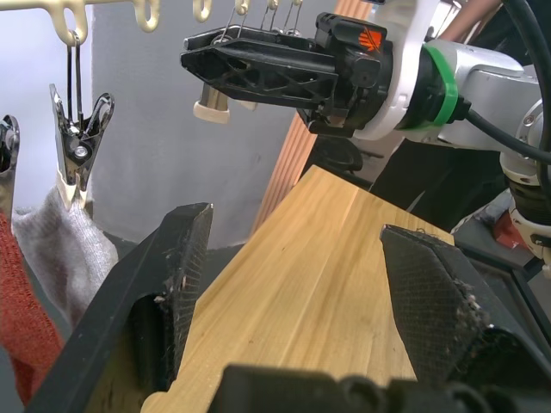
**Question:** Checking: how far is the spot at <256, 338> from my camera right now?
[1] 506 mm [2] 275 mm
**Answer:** 2

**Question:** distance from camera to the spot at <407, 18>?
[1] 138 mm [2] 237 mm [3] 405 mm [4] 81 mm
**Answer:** 1

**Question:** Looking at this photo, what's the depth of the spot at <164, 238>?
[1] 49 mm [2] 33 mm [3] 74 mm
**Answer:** 3

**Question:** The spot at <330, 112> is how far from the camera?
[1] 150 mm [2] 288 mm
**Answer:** 1

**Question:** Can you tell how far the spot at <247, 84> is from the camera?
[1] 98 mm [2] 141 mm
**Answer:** 2

